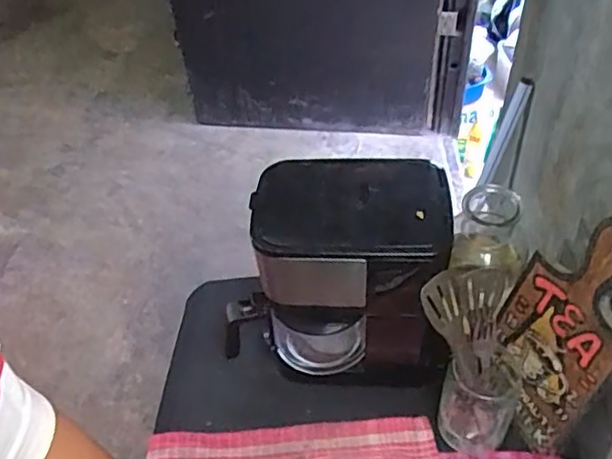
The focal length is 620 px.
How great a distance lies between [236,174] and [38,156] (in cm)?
74.4

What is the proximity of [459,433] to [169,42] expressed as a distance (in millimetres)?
2218

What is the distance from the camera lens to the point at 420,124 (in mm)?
2254

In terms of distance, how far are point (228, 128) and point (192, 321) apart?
1486 millimetres

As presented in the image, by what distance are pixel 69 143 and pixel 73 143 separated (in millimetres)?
13

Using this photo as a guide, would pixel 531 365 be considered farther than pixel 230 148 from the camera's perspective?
No

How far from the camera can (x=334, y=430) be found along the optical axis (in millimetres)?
733

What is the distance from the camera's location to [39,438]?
0.342 m

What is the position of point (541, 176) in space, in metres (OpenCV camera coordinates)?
(0.319, -0.072, 0.851)

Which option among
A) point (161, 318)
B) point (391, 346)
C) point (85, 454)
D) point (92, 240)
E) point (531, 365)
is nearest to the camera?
point (85, 454)

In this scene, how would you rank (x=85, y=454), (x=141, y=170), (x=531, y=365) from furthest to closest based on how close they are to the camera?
(x=141, y=170) → (x=531, y=365) → (x=85, y=454)

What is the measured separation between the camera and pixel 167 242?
1.925 meters

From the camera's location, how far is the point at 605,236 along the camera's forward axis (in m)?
0.580

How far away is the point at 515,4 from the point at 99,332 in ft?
6.939

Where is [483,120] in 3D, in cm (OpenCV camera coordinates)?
(71.4, -44.0, 252.1)

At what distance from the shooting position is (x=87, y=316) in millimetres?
1778

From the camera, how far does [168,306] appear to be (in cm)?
177.7

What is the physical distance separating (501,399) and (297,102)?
1.677 m

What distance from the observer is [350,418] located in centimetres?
74.5

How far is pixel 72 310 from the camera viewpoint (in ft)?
5.875

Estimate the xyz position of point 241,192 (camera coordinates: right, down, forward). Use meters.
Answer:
(-0.209, -0.120, 2.021)

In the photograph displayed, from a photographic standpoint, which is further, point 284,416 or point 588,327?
point 284,416

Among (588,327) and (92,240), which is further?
(92,240)
